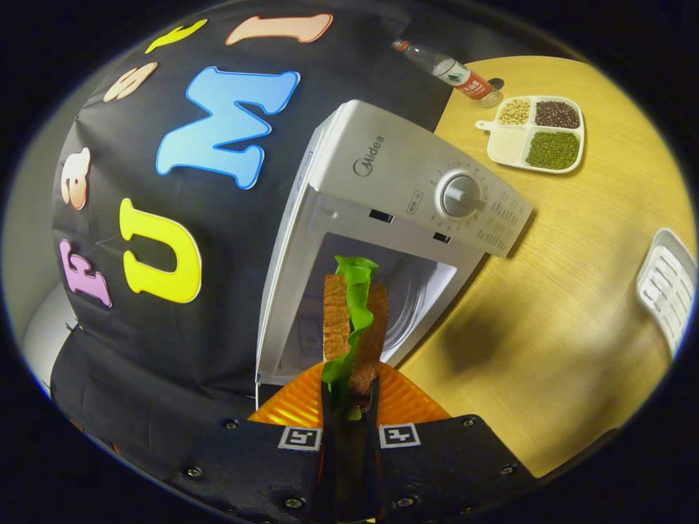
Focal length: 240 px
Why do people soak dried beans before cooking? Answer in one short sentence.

Soaking softens them so they cook faster.

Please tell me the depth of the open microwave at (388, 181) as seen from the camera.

approximately 151mm

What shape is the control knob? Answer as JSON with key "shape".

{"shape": "round"}

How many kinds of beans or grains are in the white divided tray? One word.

Three

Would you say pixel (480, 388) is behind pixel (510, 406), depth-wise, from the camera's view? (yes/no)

yes

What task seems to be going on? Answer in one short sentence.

A gripper seems to be putting a sandwich into a microwave.

